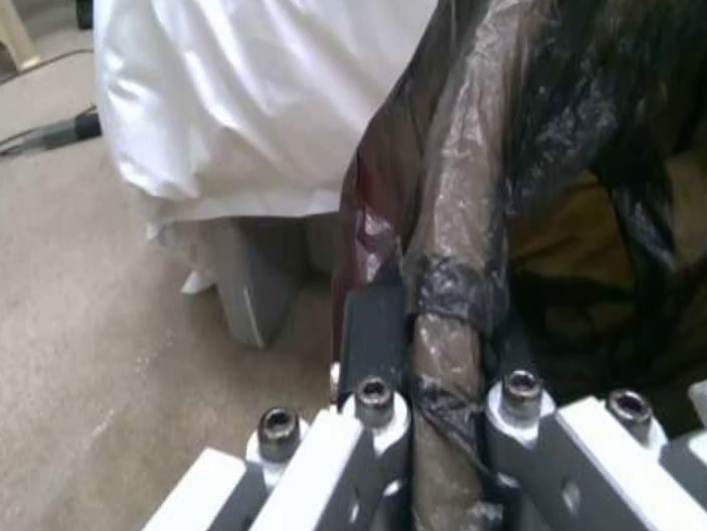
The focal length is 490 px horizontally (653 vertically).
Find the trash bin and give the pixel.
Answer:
(464,193)

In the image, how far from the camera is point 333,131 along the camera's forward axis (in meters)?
0.373

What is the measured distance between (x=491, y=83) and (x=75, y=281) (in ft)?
2.584

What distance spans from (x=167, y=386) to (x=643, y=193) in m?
0.567

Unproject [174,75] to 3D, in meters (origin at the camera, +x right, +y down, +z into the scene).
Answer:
(-0.144, -0.115, 0.401)

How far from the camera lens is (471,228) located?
0.111m

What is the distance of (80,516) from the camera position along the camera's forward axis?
518 mm

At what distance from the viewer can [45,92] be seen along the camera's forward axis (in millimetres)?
1304

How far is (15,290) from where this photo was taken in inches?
29.76

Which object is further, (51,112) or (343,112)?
(51,112)

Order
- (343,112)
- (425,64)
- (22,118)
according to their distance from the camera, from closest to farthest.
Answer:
(425,64), (343,112), (22,118)

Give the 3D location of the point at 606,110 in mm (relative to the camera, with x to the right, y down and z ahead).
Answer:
(86, -40, 161)

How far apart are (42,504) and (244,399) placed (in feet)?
0.719

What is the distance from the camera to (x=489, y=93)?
0.394 ft

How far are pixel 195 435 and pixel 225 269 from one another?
149mm

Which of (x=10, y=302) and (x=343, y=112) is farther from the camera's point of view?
(x=10, y=302)

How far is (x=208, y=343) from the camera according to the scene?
0.664m

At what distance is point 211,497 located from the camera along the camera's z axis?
0.273 feet
